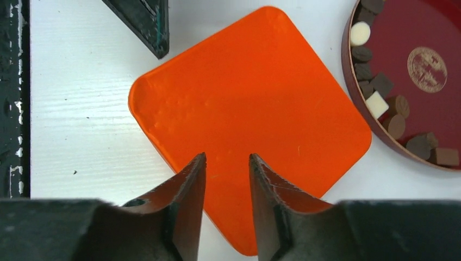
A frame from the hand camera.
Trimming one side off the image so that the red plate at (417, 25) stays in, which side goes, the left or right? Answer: Left
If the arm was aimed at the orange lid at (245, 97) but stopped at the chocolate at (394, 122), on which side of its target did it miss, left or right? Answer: Right
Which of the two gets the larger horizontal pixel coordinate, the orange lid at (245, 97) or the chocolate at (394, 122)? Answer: The chocolate
